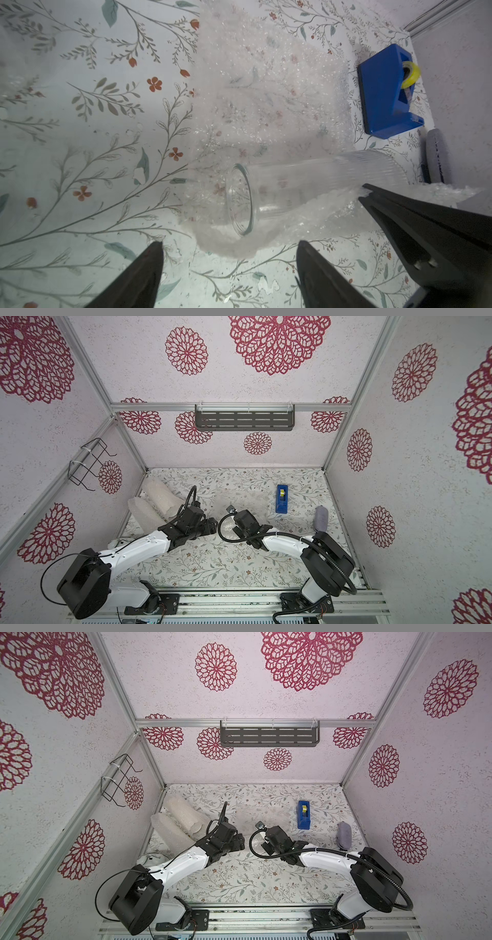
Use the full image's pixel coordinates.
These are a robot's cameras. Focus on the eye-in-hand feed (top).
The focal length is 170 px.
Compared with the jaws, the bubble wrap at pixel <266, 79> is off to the right.
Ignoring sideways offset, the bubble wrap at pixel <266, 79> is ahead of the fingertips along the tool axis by 8 in.
